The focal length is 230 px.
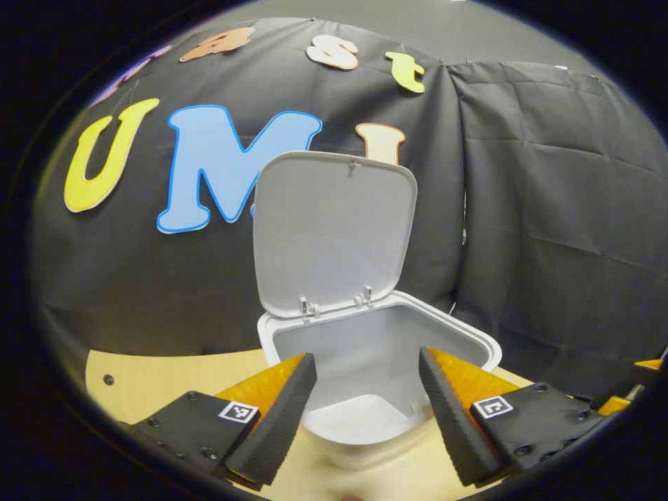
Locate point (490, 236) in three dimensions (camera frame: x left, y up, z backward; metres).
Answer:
(-0.558, 0.057, -0.661)

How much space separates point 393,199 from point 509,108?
2.687ft

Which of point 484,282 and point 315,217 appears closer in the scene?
point 315,217

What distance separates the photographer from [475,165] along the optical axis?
2.215 ft

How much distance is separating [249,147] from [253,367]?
0.575 m

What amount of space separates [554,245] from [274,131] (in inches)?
34.59

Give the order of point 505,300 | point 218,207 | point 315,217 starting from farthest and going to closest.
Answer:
point 505,300
point 218,207
point 315,217

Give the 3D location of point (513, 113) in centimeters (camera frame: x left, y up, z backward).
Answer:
(-64.7, 60.7, -47.3)

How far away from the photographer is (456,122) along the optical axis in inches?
26.11

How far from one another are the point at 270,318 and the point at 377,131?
0.598 metres

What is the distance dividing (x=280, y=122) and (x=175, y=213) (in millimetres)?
313

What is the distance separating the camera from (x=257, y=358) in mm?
501

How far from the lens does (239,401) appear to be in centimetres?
7.3

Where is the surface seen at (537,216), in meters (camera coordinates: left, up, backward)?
(-0.656, 0.130, -0.495)

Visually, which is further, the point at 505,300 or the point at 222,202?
the point at 505,300

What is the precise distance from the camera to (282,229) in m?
0.229

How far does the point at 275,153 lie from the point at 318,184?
287 mm

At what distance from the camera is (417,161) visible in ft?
2.110

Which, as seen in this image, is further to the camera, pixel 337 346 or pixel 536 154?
pixel 536 154

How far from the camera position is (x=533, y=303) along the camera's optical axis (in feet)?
1.676

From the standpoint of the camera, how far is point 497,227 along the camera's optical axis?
24.91 inches

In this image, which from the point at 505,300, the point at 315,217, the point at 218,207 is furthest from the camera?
the point at 505,300

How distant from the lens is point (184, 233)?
38.9 cm
